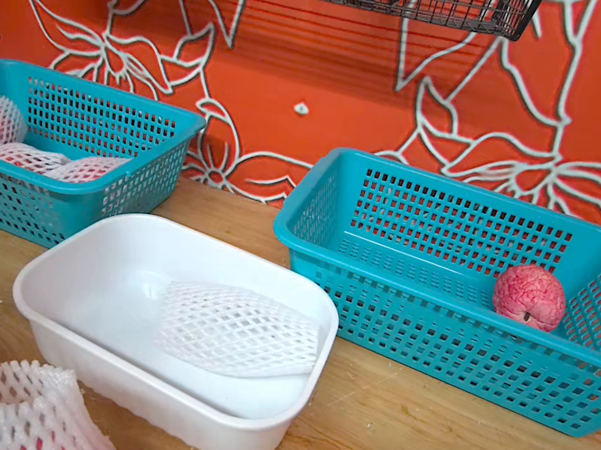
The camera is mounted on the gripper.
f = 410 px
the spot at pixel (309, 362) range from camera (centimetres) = 32.9
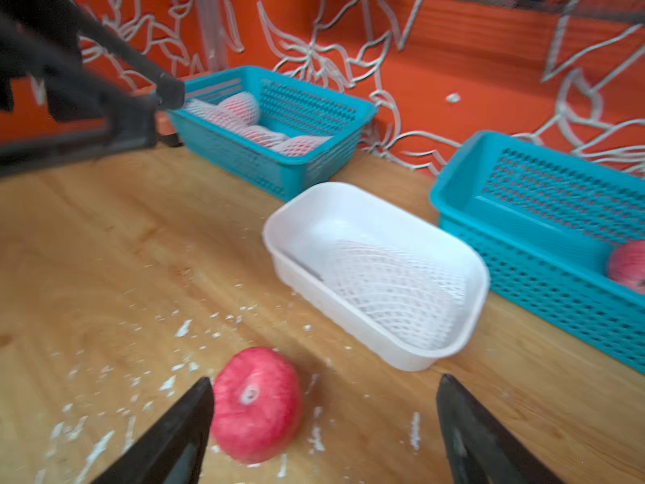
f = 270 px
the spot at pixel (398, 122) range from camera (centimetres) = 57.3
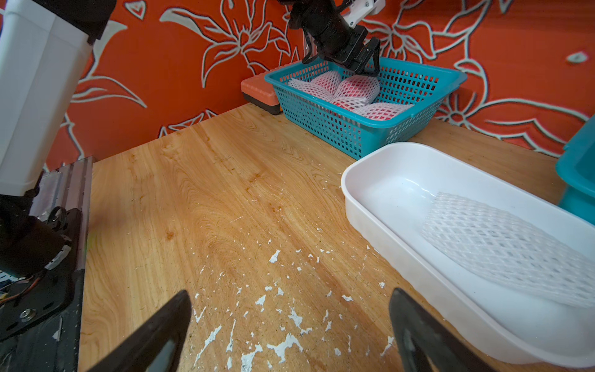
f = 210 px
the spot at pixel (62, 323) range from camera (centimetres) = 25.5
